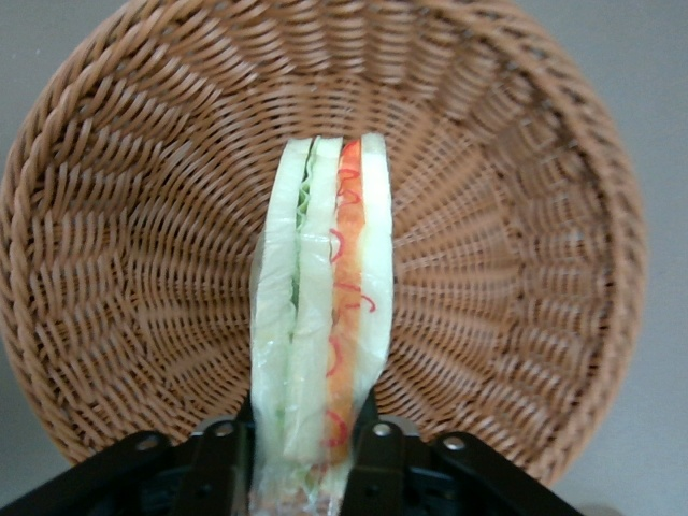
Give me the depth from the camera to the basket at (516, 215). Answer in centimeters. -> Somewhere near 22.3 centimeters.
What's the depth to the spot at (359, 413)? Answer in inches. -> 5.2 inches or so.
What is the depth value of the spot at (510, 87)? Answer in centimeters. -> Its depth is about 18.3 centimeters.
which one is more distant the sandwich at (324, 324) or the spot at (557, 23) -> The spot at (557, 23) is further.
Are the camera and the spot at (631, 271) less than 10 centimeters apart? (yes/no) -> No
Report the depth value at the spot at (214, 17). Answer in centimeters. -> I'd say 17.2 centimeters.
